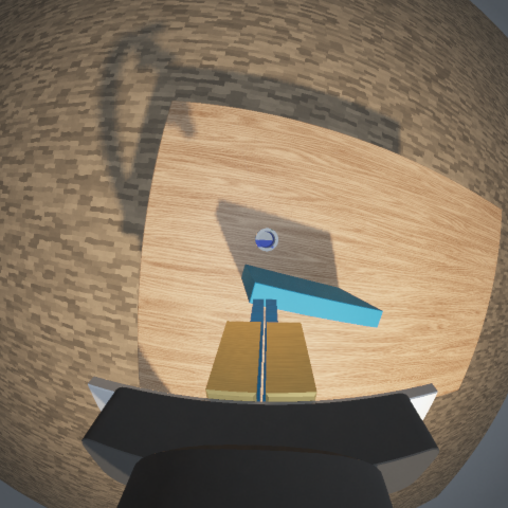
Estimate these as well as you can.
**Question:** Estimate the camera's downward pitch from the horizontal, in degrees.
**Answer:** About 81°.

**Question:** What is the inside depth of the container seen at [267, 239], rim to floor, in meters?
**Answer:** About 0.019 meters.

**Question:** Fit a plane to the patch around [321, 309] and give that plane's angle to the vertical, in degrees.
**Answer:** About 90°.

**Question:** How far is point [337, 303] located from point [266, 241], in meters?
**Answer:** About 0.174 meters.

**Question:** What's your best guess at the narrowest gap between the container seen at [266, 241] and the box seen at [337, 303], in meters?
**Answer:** About 0.031 meters.

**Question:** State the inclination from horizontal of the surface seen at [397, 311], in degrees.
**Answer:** About 0°.

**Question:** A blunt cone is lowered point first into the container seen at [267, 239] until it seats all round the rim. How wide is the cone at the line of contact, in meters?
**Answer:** About 0.028 meters.

